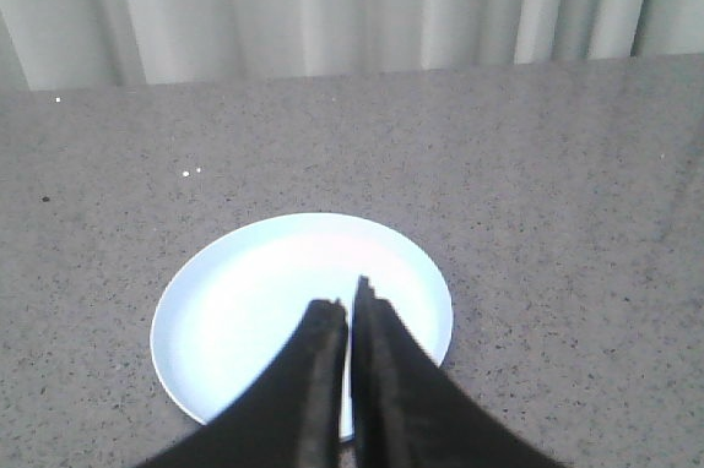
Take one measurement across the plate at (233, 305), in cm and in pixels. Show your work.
Actual size: about 18.5 cm
Opposite edges: (151, 342), (438, 269)
Apparent size = sqrt((438 - 151)^2 + (342 - 269)^2) = 296 px
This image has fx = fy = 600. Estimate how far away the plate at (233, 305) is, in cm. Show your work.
Depth = focal length * actual size / apparent size = 600 * 18.5 / 296 = 37.5 cm
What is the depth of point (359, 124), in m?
0.589
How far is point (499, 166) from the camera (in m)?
0.522
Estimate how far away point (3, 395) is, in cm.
35.8
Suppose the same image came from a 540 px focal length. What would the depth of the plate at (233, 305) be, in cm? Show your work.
Depth = focal length * actual size / apparent size = 540 * 18.5 / 296 = 33.8 cm
